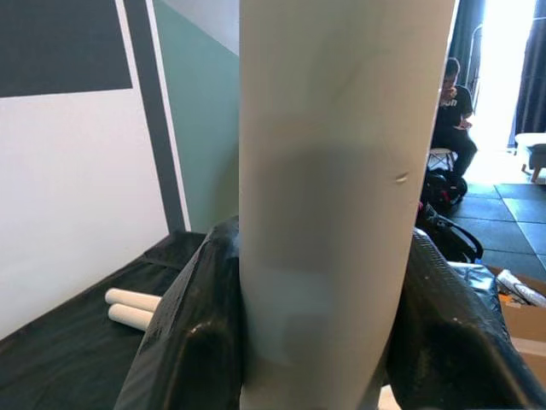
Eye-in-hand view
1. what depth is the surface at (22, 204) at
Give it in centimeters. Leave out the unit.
56.0
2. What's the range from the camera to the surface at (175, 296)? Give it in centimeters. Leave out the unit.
6.3
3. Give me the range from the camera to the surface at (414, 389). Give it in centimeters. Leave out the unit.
6.1
